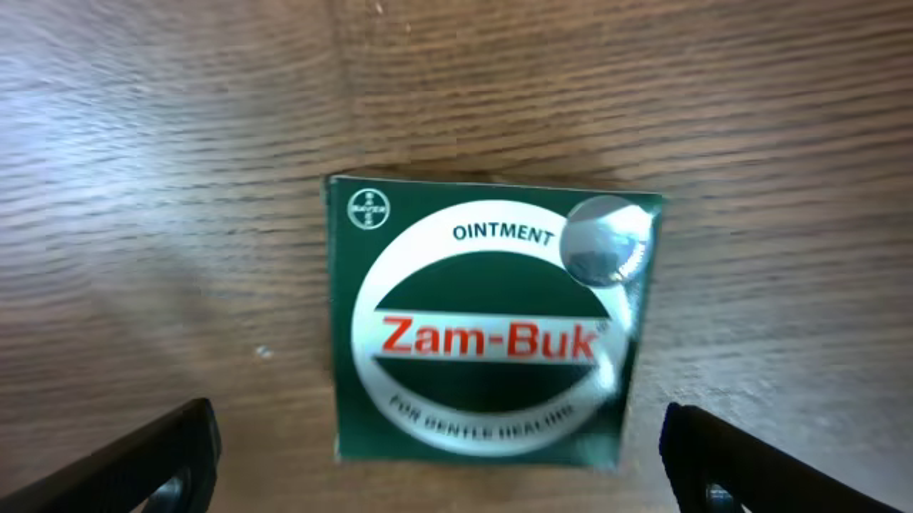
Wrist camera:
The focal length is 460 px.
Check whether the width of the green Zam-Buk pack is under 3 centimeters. no
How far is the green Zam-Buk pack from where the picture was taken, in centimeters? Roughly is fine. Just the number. 9
